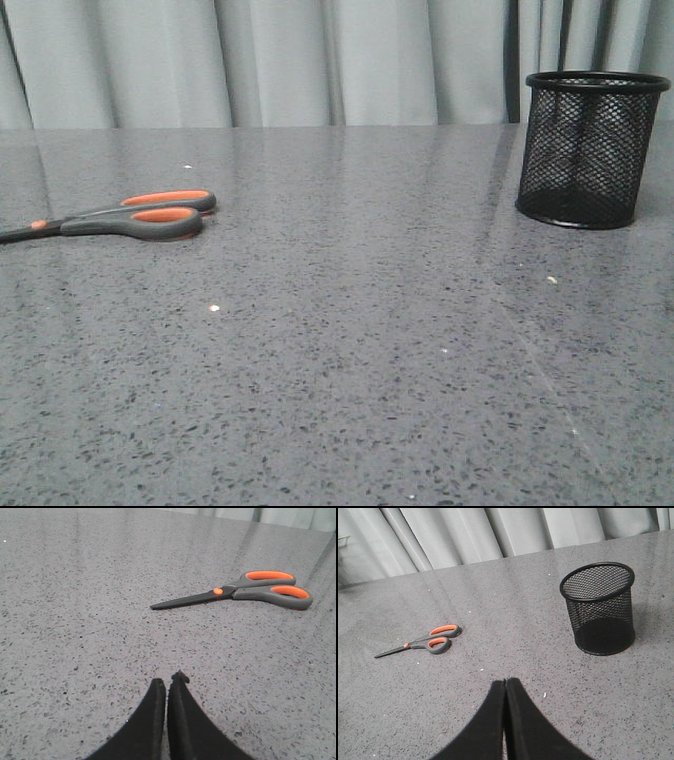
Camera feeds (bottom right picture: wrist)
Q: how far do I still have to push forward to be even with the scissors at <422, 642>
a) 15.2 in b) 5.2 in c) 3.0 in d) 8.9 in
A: a
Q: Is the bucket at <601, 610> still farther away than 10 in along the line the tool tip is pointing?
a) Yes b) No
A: b
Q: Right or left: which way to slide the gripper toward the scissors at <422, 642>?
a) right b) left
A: b
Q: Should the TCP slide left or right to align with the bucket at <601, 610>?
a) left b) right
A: b
